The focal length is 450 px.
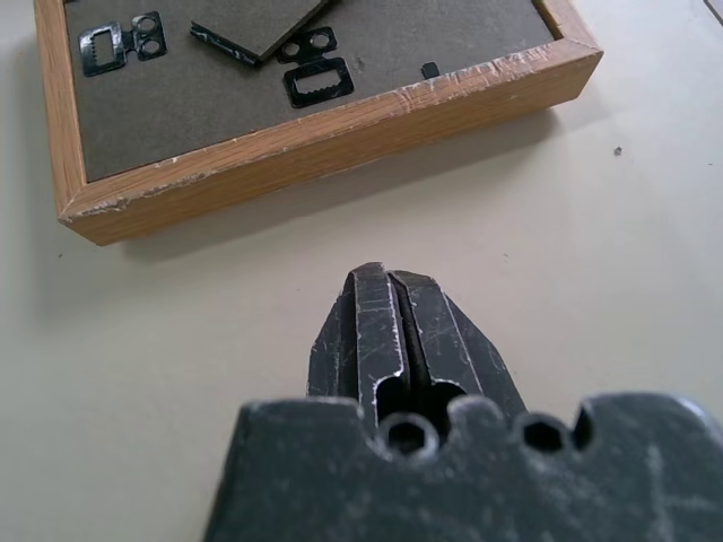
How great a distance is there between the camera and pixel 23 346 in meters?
0.135

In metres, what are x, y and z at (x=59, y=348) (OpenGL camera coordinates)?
(-0.090, -0.024, -0.134)

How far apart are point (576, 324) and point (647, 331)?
0.019 meters

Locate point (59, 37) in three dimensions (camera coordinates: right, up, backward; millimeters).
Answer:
(-99, 78, -147)

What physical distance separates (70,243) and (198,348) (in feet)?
0.196

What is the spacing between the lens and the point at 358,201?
14.5 centimetres

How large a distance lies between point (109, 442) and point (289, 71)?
0.120 m

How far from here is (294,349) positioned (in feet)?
0.428

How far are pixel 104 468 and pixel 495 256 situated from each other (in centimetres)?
12.7

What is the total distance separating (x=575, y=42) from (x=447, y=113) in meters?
0.043

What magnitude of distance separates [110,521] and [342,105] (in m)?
0.131

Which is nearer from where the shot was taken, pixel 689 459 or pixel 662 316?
pixel 689 459

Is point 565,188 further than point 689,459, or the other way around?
point 565,188

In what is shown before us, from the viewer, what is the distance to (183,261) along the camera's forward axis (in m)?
0.142

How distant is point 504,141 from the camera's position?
5.81 inches

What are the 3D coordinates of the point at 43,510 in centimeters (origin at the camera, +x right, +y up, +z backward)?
(-8.4, -6.5, -11.8)

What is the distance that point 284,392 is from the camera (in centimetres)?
12.6

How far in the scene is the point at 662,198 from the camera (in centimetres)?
13.6

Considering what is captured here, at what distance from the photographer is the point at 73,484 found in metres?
0.120

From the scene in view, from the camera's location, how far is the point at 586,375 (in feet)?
0.398

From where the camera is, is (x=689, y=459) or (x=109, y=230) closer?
(x=689, y=459)
